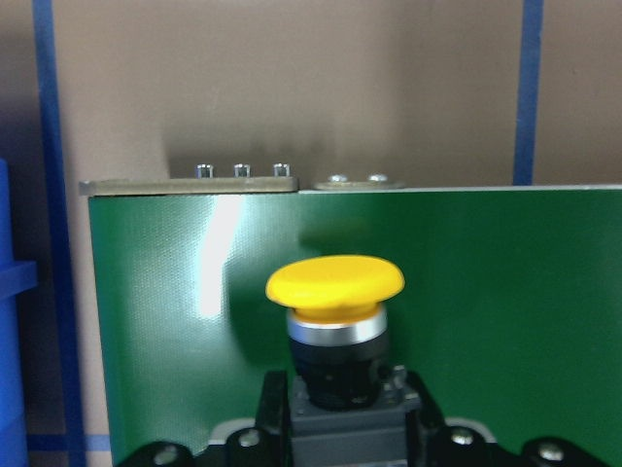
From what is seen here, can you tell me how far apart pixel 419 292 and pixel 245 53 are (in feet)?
0.472

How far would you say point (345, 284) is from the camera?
0.134 meters

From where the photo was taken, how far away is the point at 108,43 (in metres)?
0.223

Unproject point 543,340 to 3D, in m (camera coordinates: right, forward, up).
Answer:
(0.088, 0.172, -0.040)

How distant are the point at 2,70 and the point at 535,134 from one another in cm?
27.1

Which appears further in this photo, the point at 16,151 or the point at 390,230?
the point at 16,151

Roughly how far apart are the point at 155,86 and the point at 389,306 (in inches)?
6.24

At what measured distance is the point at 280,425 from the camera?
0.122 metres

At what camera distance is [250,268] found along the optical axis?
6.65 inches

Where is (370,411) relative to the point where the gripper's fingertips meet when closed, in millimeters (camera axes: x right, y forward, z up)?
(4, -28, 6)

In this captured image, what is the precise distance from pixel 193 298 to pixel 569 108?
0.664 ft

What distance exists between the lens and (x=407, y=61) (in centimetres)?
22.4

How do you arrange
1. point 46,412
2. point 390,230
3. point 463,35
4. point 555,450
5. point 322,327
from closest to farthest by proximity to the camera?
point 555,450 < point 322,327 < point 390,230 < point 463,35 < point 46,412

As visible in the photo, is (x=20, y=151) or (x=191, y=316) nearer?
(x=191, y=316)

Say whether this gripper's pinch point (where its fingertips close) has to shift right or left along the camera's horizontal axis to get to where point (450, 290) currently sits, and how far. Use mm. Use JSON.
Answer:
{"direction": "right", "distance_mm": 39}

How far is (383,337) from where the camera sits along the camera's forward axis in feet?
0.453

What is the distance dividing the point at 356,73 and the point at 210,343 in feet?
0.479

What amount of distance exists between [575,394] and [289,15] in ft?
0.688

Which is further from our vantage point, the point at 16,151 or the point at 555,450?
the point at 16,151

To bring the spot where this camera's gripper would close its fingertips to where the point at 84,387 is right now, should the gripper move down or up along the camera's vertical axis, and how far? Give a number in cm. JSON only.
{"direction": "down", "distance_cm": 2.6}

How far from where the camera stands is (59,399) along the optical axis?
249 mm

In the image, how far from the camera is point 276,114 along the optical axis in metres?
0.227

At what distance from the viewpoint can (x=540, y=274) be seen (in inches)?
6.64

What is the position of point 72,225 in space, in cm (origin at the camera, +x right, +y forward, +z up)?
(-12.6, 23.6, 0.5)

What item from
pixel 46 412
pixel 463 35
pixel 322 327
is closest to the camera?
pixel 322 327

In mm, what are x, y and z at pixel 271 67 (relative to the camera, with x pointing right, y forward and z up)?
(-21, 224, 83)

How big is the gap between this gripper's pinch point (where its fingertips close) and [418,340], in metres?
0.035
